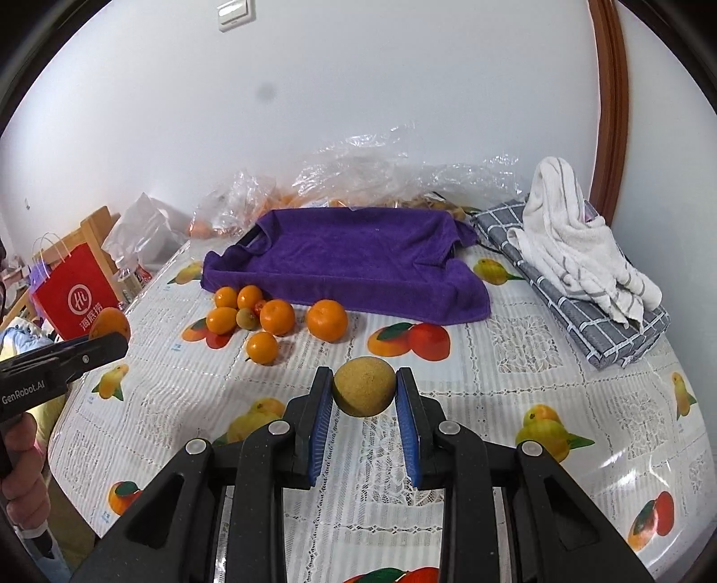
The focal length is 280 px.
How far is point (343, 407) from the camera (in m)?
0.11
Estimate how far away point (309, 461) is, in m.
0.07
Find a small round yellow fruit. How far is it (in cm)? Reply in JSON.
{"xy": [364, 383], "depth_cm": 10.7}
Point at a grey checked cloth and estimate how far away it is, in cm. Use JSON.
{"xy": [601, 339], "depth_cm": 20.8}
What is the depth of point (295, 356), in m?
0.27
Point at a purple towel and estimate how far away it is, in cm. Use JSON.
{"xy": [389, 262], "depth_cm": 37.5}
